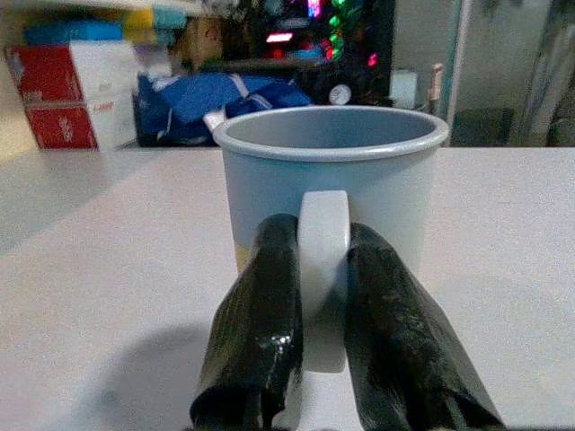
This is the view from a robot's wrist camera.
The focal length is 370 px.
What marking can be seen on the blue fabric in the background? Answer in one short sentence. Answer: It has pale stripes on it.
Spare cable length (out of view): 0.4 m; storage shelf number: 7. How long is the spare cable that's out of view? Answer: 0.4 m
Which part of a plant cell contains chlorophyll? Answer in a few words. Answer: The chloroplasts
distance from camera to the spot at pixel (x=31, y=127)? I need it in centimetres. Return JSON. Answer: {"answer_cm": 71.1}
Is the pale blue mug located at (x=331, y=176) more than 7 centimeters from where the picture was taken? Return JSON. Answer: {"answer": true}
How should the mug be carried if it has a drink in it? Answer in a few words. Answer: Keep it upright and move slowly.
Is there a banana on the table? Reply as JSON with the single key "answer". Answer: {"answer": "no"}
